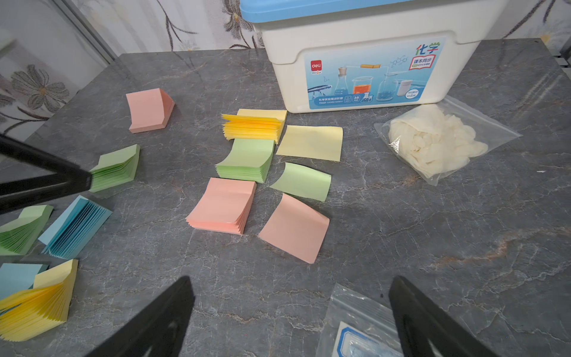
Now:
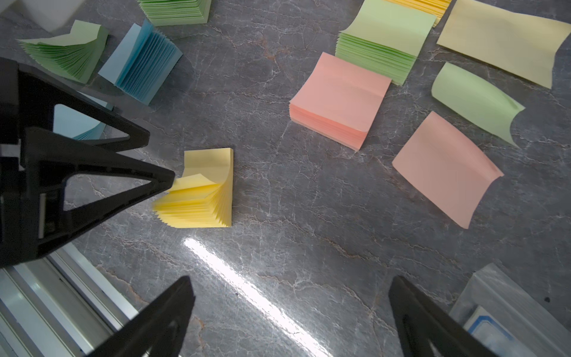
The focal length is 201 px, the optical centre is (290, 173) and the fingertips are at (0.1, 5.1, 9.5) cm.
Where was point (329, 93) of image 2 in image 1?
[214, 202]
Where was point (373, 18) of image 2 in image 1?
[240, 149]
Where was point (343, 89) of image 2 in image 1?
[224, 197]
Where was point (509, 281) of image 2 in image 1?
[353, 293]
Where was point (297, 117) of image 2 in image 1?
[196, 225]
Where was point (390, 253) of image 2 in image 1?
[275, 305]
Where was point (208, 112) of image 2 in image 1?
[131, 243]
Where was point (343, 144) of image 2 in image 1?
[232, 233]
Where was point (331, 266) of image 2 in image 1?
[233, 337]
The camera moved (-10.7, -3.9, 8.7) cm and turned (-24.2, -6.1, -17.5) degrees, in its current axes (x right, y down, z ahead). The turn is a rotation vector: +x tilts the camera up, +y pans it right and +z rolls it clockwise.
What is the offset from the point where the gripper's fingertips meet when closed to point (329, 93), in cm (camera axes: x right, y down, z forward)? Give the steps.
In image 1: (214, 202)
Lens distortion: small
Without the rotation = (214, 202) rotated by (24.2, 6.1, 17.5) degrees = (242, 95)
Shift in x = 242 - 329 = -87 px
Pixels from centre = 242 - 290 = -48 px
Depth = (focal length * move right - pixels from centre * move ahead) / shift = (201 * (-10.7) - (-48) * 8.7) / (-87) = (-2150.7 - (-417.6)) / (-87) = -1733.1 / (-87) = 19.9 cm
Right of the camera: about 3.8 cm
Down from the camera: about -7.4 cm
Offset = (right, down, depth) - fingertips = (3.8, -7.4, 19.9) - (0.1, 5.1, 9.5) = (3.7, -12.5, 10.4) cm
Is that point where the fingertips would close? no
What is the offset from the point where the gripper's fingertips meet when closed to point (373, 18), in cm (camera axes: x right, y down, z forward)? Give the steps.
In image 1: (240, 149)
Lens distortion: small
Without the rotation = (240, 149) rotated by (24.2, 6.1, 17.5) degrees = (281, 41)
Shift in x = 281 - 373 = -92 px
Pixels from centre = 281 - 290 = -9 px
Depth = (focal length * move right - pixels from centre * move ahead) / shift = (201 * (-10.7) - (-9) * 8.7) / (-92) = (-2150.7 - (-78.3)) / (-92) = -2072.4 / (-92) = 22.5 cm
Right of the camera: about 9.3 cm
Down from the camera: about -16.2 cm
Offset = (right, down, depth) - fingertips = (9.3, -16.2, 22.5) - (0.1, 5.1, 9.5) = (9.2, -21.3, 13.0) cm
Is that point where the fingertips would close? no
